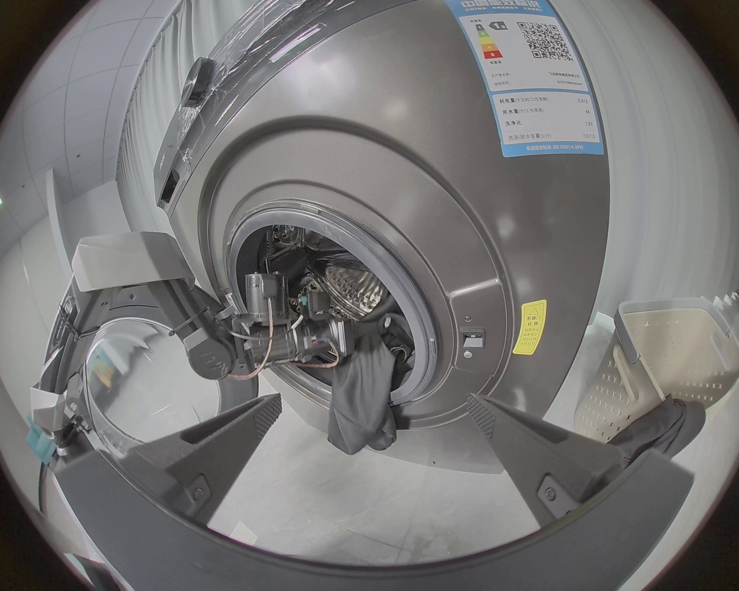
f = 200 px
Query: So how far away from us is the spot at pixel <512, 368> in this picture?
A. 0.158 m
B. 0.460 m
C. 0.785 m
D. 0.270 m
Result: A
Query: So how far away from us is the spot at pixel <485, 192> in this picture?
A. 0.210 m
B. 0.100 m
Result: B
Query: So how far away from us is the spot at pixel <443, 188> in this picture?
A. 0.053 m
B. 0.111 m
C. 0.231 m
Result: B
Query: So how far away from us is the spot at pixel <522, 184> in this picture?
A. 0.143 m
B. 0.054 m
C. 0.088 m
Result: C
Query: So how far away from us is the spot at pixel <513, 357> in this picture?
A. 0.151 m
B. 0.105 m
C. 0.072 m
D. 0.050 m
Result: A
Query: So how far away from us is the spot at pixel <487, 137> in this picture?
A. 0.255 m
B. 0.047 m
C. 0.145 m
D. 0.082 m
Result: D
